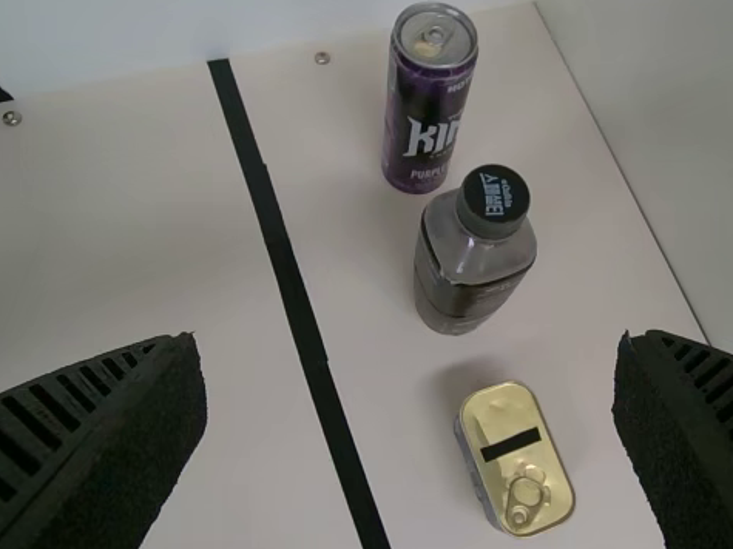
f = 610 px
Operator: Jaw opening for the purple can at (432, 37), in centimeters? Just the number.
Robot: 5.3
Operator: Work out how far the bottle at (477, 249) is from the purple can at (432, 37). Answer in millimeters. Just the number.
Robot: 144
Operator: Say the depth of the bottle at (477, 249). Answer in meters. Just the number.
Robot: 0.354
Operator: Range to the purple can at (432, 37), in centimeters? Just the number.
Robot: 38.5
